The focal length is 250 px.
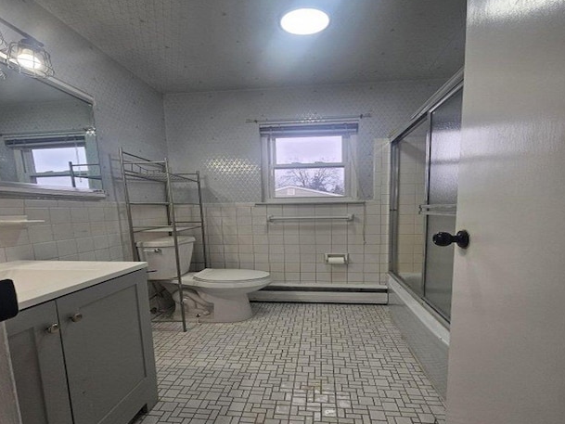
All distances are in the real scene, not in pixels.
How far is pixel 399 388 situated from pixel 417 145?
1.78m

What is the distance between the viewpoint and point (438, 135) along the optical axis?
153 cm

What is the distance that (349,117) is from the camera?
7.35 ft

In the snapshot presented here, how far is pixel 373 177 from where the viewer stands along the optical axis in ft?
7.51

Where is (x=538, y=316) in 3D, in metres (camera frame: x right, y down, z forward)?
(0.43, 0.18, 0.42)

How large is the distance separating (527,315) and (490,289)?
0.11 metres

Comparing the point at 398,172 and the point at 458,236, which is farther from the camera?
the point at 398,172

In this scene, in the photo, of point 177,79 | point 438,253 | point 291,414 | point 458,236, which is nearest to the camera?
point 458,236

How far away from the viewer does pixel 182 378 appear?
138 centimetres

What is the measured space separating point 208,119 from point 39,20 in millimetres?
1218

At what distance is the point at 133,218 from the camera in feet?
6.24

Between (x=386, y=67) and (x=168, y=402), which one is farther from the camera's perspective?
(x=386, y=67)

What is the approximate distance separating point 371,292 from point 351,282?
0.65 feet

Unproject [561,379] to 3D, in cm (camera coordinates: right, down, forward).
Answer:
(43, 26, 38)

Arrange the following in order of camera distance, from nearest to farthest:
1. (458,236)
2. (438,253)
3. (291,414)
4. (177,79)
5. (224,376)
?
(458,236), (291,414), (224,376), (438,253), (177,79)

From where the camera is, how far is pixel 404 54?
179cm

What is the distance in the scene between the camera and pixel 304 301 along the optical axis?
2.34 m

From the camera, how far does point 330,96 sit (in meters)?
2.24

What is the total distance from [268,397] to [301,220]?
56.2 inches

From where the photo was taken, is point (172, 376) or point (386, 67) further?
point (386, 67)

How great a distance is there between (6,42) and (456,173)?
7.70 feet

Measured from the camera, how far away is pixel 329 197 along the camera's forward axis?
238 cm

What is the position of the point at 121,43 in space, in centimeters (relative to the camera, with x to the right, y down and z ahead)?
(-106, -111, 161)
